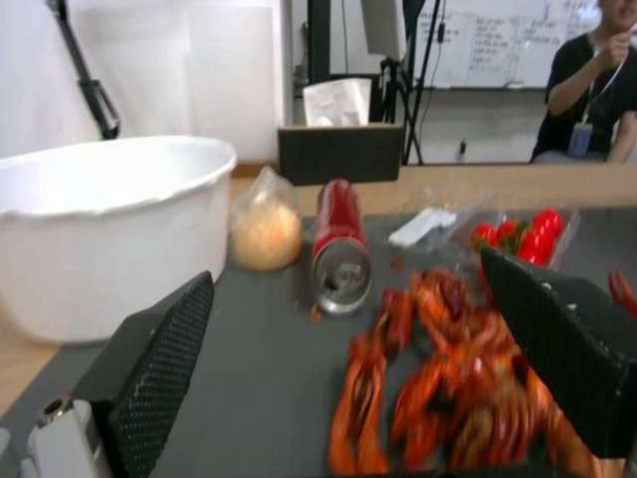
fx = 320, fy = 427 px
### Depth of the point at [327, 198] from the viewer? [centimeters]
33.5 centimeters

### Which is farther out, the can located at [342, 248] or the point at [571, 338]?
The can located at [342, 248]

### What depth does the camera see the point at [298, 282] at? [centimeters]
32.5 centimeters

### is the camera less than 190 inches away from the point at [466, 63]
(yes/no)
Yes

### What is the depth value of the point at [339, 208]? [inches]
12.1 inches

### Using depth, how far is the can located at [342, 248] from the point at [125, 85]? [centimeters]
57.9 centimeters

